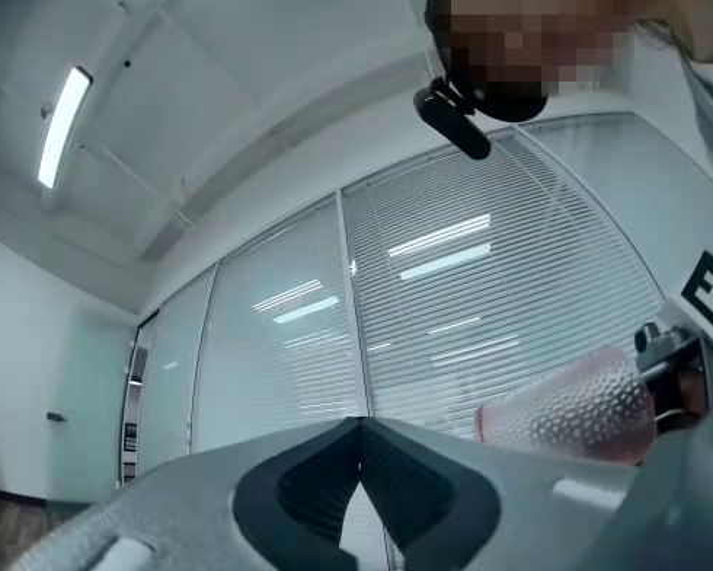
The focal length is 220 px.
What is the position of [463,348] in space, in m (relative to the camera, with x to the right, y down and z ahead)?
(0.343, 0.198, 0.637)

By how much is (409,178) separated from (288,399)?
1250 mm

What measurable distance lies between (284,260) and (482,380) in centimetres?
114.9

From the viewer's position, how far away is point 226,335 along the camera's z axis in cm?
118.3

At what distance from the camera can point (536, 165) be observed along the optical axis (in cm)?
85.2

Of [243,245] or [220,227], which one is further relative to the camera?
[220,227]

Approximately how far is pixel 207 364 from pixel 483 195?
1.75 meters

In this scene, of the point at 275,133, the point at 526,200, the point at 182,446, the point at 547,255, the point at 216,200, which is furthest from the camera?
the point at 216,200

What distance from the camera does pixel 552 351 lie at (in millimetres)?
507

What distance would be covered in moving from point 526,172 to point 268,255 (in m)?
1.50

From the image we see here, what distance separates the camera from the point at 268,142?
6.712 feet

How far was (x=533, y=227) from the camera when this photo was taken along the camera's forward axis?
0.72m

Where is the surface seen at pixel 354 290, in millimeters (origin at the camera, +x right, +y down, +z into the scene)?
(-9, 21, 922)

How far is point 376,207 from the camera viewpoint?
1.14 metres

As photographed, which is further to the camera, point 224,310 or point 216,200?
point 216,200

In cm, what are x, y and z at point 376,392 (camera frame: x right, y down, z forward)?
(6.5, 36.0, 68.3)

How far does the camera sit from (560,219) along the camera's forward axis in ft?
2.23

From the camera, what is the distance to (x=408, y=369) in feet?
2.23

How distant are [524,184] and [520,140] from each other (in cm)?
42.7

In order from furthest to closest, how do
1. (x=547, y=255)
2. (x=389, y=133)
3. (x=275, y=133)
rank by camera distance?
(x=275, y=133) → (x=389, y=133) → (x=547, y=255)

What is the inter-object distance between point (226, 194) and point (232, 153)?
690 millimetres

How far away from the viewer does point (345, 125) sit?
1892 mm

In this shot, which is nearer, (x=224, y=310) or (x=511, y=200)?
(x=511, y=200)
